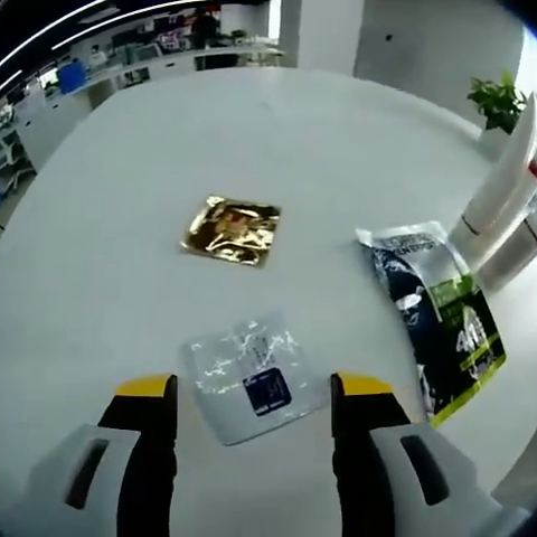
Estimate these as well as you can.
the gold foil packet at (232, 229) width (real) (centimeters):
6.3
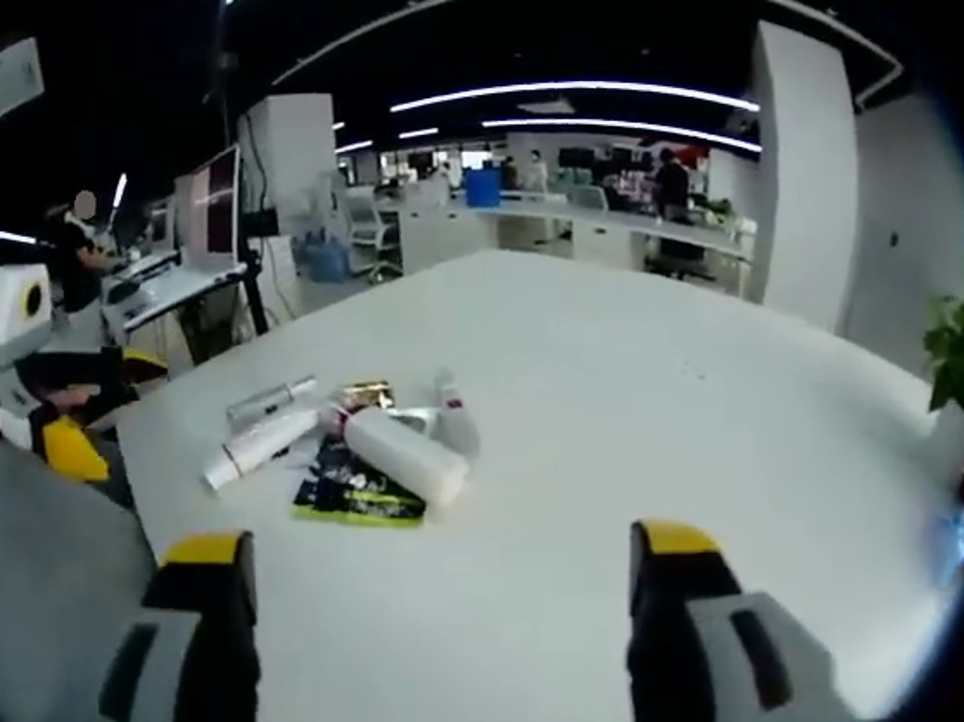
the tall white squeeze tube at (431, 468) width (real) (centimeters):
4.4
